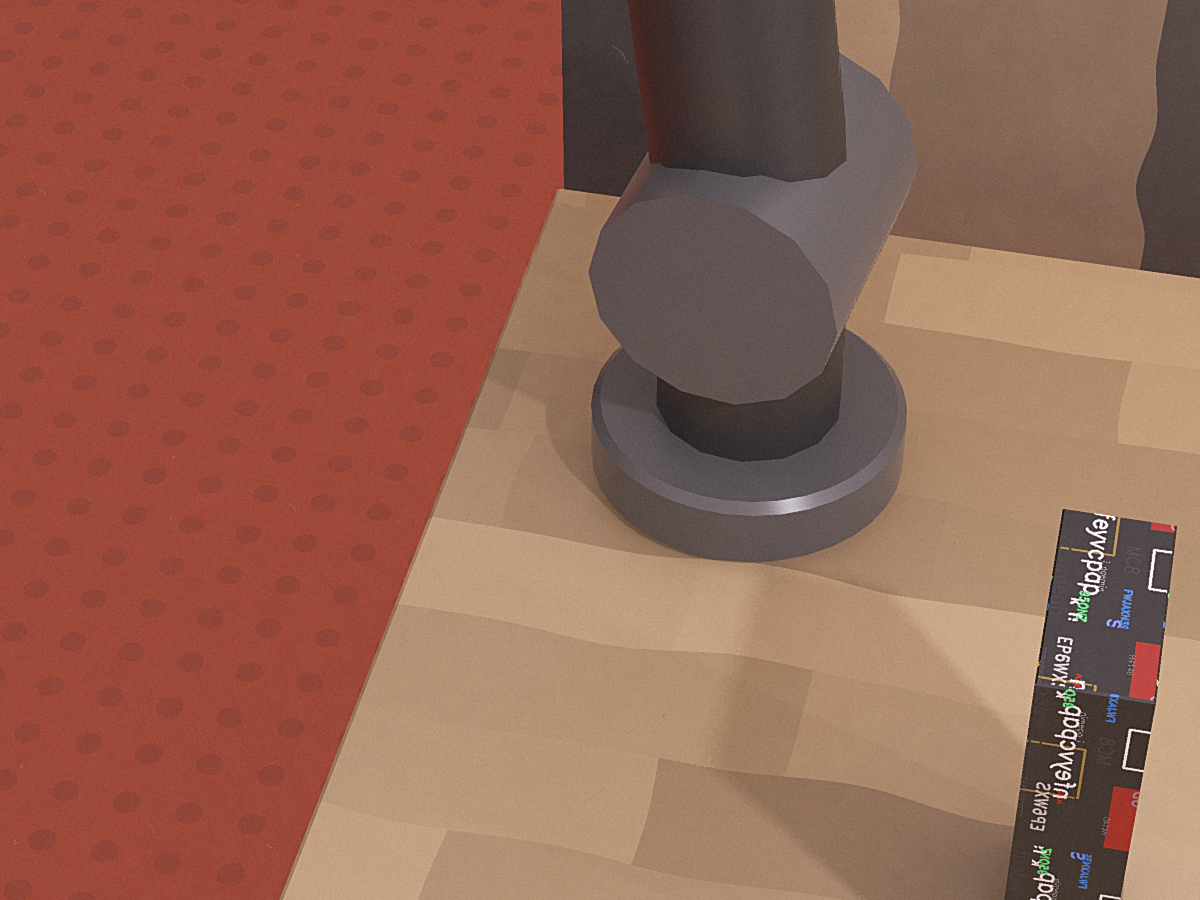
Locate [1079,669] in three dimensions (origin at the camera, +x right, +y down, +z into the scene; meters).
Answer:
(0.156, 0.072, 0.976)

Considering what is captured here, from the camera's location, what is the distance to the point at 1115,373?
53.14 inches

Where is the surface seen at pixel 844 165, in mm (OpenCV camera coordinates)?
(97, -112, 1184)

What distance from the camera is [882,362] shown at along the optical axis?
1303 millimetres

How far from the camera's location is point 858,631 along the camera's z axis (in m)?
1.233

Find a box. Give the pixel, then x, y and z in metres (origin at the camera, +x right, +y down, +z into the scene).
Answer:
(1091, 708), at (0.160, 0.084, 0.974)

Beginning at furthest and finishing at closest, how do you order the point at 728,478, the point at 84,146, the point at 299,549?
the point at 84,146 > the point at 299,549 > the point at 728,478

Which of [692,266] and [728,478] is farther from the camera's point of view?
[728,478]

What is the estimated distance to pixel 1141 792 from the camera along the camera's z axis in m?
1.169

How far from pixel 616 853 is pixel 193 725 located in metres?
1.251

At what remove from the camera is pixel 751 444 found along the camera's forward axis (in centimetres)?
125.0

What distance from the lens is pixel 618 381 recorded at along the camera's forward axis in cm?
129.4

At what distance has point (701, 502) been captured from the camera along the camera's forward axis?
124.2 centimetres

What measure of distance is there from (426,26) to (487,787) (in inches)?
77.35

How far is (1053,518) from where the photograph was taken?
1281 mm

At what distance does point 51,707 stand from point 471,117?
835 mm

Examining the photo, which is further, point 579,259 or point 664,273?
point 579,259

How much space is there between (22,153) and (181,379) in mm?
380
